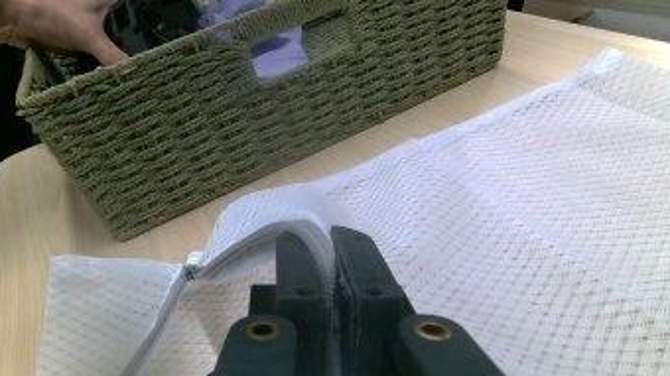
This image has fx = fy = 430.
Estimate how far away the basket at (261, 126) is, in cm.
34.5
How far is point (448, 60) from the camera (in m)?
0.361
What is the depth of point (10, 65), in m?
0.883
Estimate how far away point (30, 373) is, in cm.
26.4
